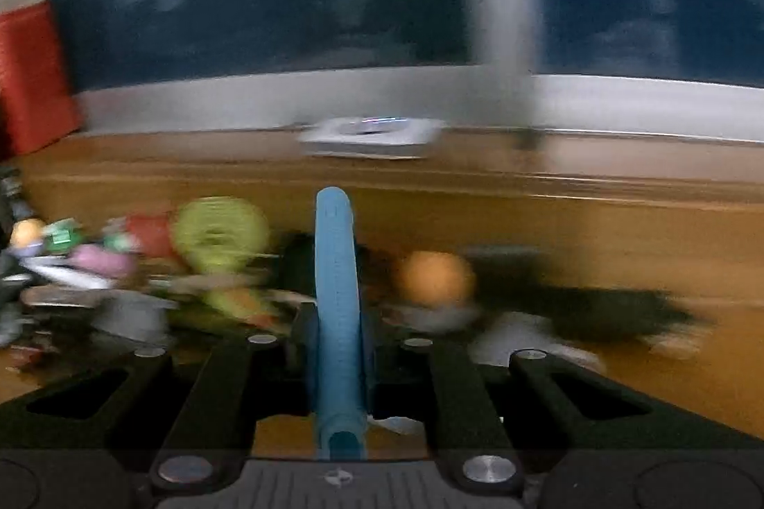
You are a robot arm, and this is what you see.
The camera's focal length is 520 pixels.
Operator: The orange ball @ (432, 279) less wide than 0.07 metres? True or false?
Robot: true
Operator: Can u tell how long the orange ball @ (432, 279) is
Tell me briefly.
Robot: A ruler laid along the orange ball @ (432, 279) would read about 0.055 metres.
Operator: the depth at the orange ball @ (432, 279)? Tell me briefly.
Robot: The estimated depth of the orange ball @ (432, 279) from the camera is 0.350 metres.
